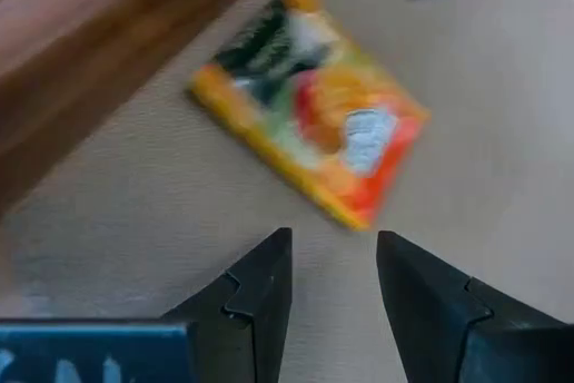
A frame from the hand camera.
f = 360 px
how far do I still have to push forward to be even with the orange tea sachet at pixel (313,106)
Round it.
Approx. 3cm
